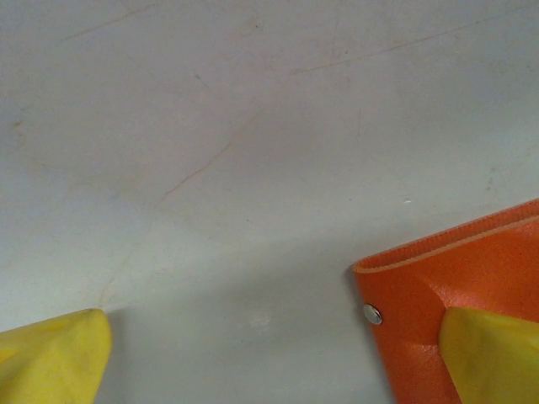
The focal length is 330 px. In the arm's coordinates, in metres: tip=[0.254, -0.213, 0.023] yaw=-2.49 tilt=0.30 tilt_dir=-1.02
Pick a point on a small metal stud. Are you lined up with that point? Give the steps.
Small metal stud: pixel (371, 311)
Where the gripper would land: (274, 311)
Error right in the picture ≈ 0.027 m
Error up in the picture ≈ 0.004 m
Picture right, in the arm's axes = (cos(yaw), sin(yaw)) = (cos(-2.49), sin(-2.49)) = (-0.795, -0.606)
Picture up, in the arm's axes = (-sin(yaw), cos(yaw)) = (0.606, -0.795)
Move = error right * picture right + error up * picture up = 0.027 * (-0.795, -0.606) + 0.004 * (0.606, -0.795) = (-0.019, -0.020) m
Target = tip + move = (0.254, -0.213) + (-0.019, -0.020) = (0.235, -0.233) m
Distance to move = sqrt((-0.019)^2 + (-0.020)^2) = 0.028 m
Lined up (within 0.02 m)? 0.028 >= 0.02, so no
